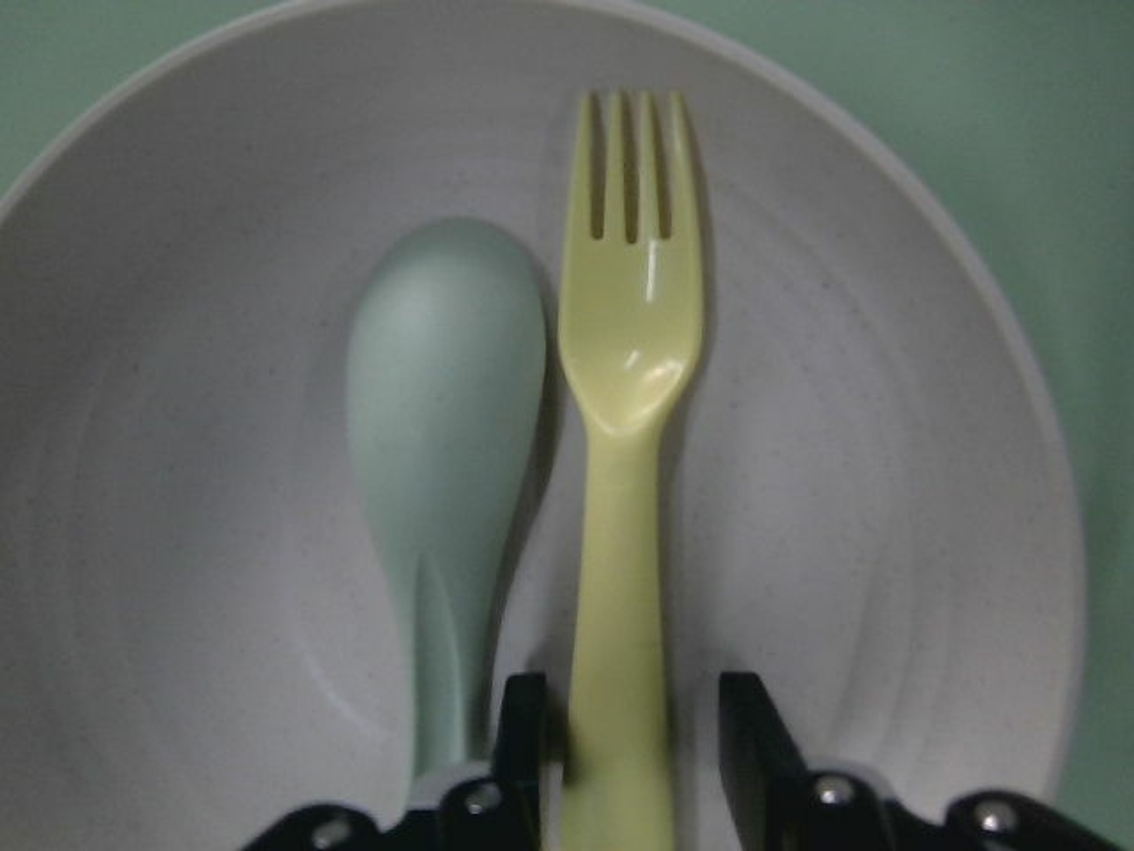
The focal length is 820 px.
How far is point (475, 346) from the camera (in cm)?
14.0
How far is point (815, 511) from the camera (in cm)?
14.7
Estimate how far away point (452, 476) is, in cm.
14.2
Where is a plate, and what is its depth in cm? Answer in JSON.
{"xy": [872, 522], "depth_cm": 14.4}
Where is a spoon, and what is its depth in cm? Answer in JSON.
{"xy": [447, 346], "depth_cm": 14.0}
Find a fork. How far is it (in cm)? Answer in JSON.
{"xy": [631, 311], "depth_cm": 14.3}
